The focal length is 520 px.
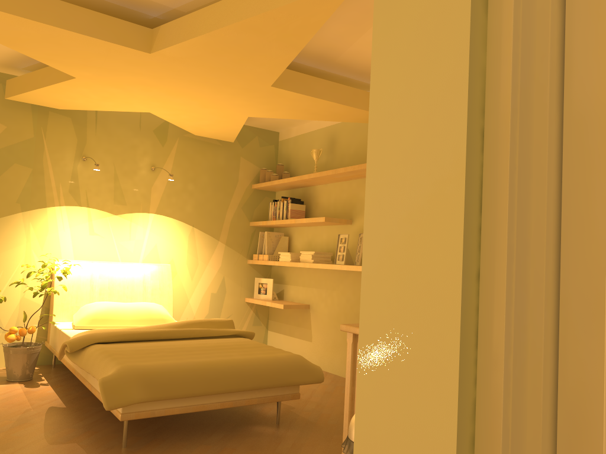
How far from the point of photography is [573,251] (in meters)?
1.16

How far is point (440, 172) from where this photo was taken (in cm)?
125

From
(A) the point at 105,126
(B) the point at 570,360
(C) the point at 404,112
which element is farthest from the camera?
(A) the point at 105,126

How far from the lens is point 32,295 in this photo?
14.4 ft

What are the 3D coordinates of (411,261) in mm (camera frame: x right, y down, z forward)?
(269, 86, 1301)

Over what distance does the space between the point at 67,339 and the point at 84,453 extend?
1.34 meters

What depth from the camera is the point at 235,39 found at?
281cm

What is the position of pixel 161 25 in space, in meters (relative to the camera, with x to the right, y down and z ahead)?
(-0.82, -1.17, 3.03)

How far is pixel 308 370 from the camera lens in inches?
121

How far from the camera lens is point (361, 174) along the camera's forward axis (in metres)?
4.35

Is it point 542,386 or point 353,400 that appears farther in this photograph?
point 353,400

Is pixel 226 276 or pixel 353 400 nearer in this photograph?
pixel 353 400

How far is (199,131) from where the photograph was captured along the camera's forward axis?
493cm

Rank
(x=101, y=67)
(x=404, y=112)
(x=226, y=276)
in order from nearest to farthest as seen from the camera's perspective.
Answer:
1. (x=404, y=112)
2. (x=101, y=67)
3. (x=226, y=276)

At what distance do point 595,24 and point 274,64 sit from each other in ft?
7.24

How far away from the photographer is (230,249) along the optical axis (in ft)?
17.8

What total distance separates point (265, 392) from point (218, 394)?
29 centimetres

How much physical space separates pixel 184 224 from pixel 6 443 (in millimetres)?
2780

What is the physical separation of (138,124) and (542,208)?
14.4ft

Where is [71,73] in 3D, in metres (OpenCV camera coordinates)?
(-1.54, -1.02, 3.49)

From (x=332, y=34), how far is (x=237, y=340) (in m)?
2.09

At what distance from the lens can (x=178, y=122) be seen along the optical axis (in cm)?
464

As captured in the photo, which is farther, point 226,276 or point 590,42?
point 226,276
